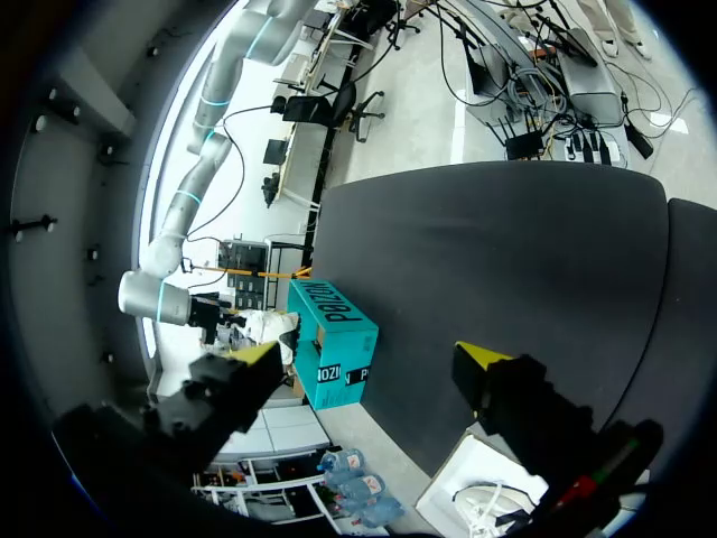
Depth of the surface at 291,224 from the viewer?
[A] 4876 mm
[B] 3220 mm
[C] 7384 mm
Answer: B
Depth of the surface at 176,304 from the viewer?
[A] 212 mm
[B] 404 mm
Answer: B
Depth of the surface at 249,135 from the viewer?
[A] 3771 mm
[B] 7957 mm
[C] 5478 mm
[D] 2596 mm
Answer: D
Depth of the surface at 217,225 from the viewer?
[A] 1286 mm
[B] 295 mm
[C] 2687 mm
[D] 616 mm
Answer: C
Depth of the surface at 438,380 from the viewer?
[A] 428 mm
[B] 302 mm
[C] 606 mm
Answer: A
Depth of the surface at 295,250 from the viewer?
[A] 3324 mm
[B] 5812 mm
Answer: A
